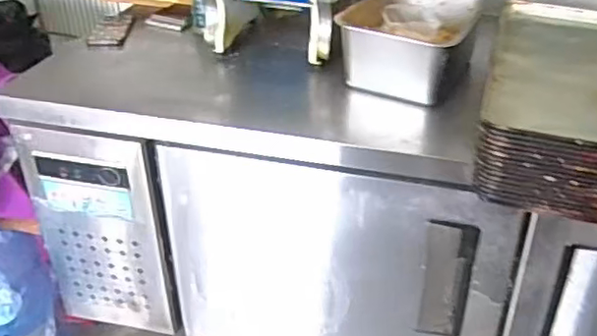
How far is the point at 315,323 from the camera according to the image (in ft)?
5.049

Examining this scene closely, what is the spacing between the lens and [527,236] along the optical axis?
1124mm

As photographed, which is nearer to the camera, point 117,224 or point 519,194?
point 519,194

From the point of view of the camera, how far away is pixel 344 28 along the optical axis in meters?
1.231

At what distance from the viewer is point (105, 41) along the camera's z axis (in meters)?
1.500

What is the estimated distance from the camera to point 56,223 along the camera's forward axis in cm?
147.8

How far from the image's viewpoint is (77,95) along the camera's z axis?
57.92 inches

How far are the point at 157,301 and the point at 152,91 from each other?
510 mm

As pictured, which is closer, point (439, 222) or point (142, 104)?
point (439, 222)

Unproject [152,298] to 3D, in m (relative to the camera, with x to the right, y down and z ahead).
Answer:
(-0.344, 0.314, 1.553)

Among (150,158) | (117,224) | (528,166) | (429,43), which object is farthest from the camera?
(117,224)

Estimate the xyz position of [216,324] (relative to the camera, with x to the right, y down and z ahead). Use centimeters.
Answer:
(-19.6, 38.9, 157.4)

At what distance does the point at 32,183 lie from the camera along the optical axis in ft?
4.654

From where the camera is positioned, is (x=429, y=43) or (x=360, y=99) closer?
(x=429, y=43)

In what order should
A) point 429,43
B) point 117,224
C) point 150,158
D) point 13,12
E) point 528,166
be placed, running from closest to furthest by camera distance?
point 528,166 < point 429,43 < point 150,158 < point 117,224 < point 13,12

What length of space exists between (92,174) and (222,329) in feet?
1.652

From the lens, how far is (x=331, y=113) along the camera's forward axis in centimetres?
140.6

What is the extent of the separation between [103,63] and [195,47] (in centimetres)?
21.5

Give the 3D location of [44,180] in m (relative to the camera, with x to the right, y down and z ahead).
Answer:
(-0.533, 0.023, 1.387)

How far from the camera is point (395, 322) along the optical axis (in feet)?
4.475

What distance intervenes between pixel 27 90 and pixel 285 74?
0.568 m

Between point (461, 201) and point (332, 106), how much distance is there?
422mm

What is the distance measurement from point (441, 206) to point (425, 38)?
0.323 meters
